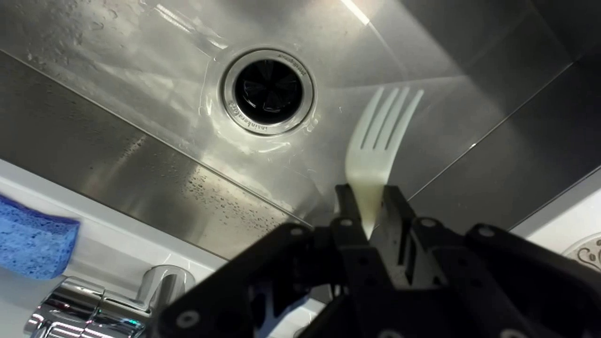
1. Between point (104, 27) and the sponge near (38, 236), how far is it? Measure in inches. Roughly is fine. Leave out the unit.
9
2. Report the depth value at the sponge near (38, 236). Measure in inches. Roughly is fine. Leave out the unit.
12
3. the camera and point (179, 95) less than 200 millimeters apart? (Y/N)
N
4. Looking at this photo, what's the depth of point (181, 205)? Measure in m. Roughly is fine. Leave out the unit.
0.42
